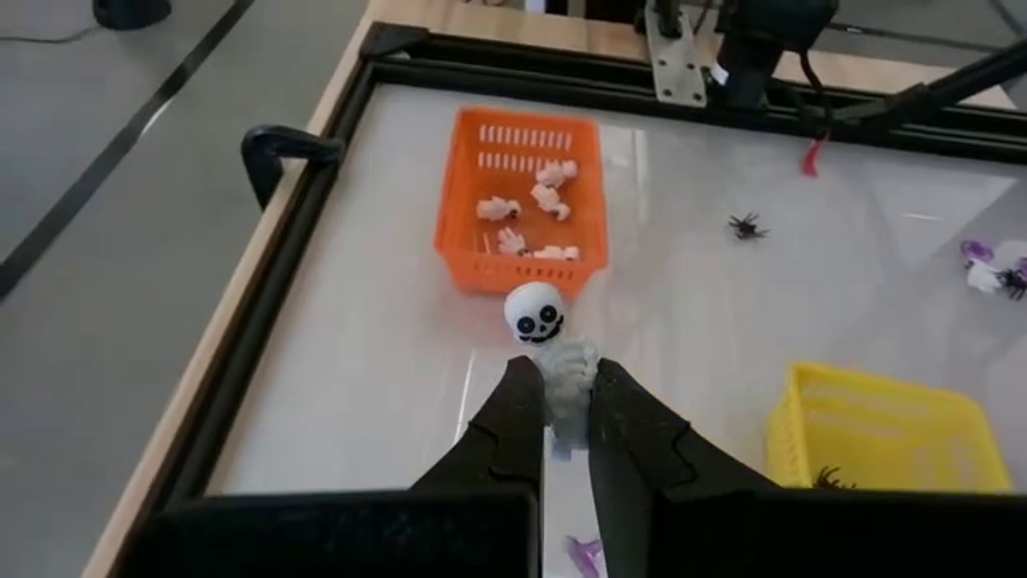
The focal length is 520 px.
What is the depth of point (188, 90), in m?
1.811
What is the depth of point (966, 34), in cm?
217.0
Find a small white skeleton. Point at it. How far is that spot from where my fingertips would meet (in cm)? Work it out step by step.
Where the fingertips would meet: at (566, 384), depth ≈ 11.0 cm
Small white skeleton: at (533, 307), depth ≈ 10.3 cm
Ahead = object depth - fingertip depth = 10.3 - 11.0 = -0.7 cm
Right of the fingertips ≈ -0.7 cm
Down from the fingertips ≈ -1.6 cm
Total distance = √(ahead² + right² + down²) = √((-0.7)² + (-0.7)² + (-1.6)²) = 1.9 cm
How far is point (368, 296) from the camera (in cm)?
37.1
